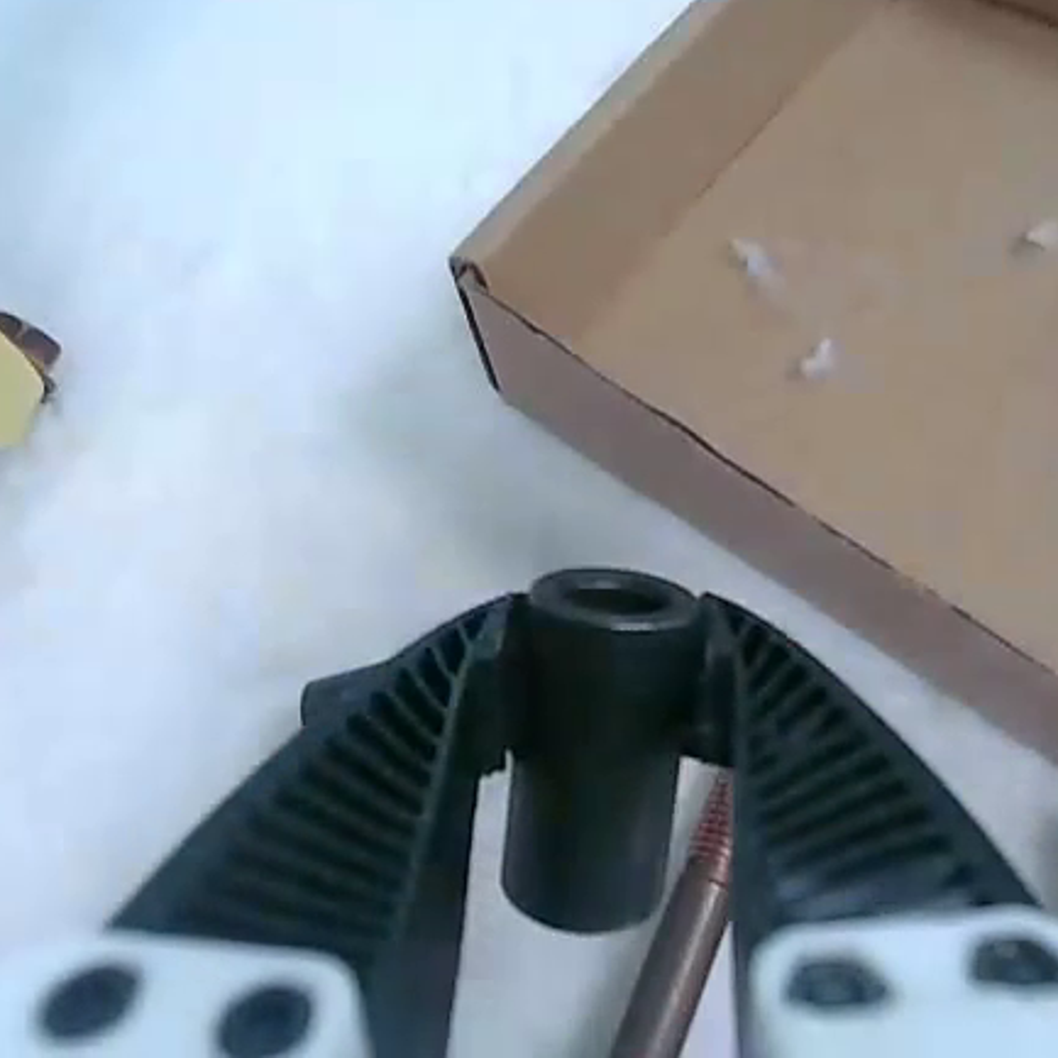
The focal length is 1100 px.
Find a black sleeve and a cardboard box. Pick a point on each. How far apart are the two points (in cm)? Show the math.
Black sleeve: pixel (592, 763), depth ≈ 11.8 cm
Cardboard box: pixel (853, 563), depth ≈ 16.4 cm
Offset in the image plane ≈ 4.1 cm
Depth offset = 16.4 - 11.8 = 4.6 cm
Distance = sqrt(offset in the image plane^2 + depth offset^2) = sqrt(4.1^2 + 4.6^2) = 6.2 cm
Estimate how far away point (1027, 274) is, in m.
0.222
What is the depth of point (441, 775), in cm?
9.8
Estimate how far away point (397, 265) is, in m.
0.244
